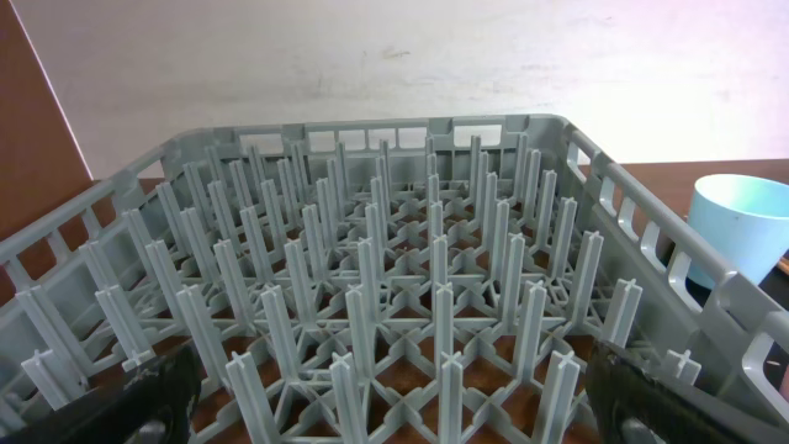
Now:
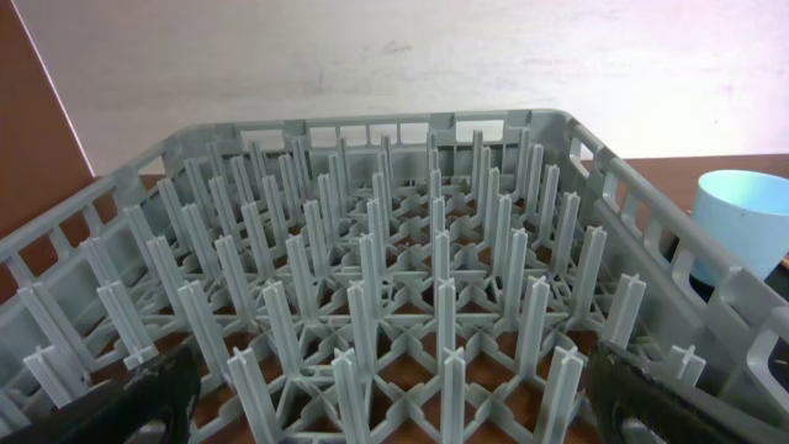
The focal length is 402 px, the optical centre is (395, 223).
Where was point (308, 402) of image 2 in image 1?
[306, 406]
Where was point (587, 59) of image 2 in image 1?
[584, 65]
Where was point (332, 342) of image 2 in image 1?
[330, 346]
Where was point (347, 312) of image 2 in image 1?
[345, 316]
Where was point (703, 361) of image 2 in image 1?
[698, 366]
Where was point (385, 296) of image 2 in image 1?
[383, 300]
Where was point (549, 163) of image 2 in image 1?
[546, 168]
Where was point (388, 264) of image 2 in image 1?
[387, 268]
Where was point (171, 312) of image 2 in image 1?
[170, 316]
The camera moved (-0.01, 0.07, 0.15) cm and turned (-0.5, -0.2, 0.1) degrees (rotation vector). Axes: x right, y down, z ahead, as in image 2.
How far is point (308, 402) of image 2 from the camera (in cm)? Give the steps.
Match in image 1: (306, 406)
Lens distortion: small
With the camera's turn undone = (306, 406) rotated by (0.5, 0.2, -0.1) degrees = (308, 402)
Parallax in x = 308 − 308 = 0 px, too small to triangulate
Depth by eye ≈ 26.3 cm
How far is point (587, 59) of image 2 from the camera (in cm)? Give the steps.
Match in image 1: (584, 65)
Lens distortion: small
With the camera's turn undone = (584, 65) rotated by (0.5, 0.2, -0.1) degrees = (586, 60)
Parallax in x = 586 − 587 = -1 px, too small to triangulate
Depth by eye ≈ 53.6 cm
